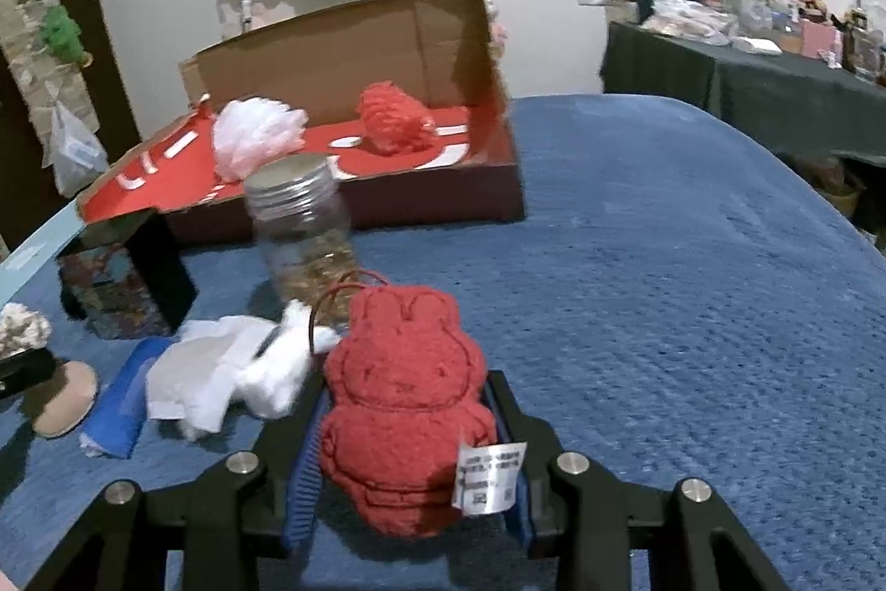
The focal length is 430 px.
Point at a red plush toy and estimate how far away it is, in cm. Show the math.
Position in the image: (405, 376)
Endpoints: (333, 407), (492, 415)
Size in pixels = sqrt((492 - 333)^2 + (415 - 407)^2) = 159 px
True size ≈ 3.7 cm
Distance = focal length * true size / size in pixels = 430 * 3.7 / 159 = 10.0 cm
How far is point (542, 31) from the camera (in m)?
1.14
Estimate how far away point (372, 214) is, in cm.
25.7
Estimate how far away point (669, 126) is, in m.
0.34
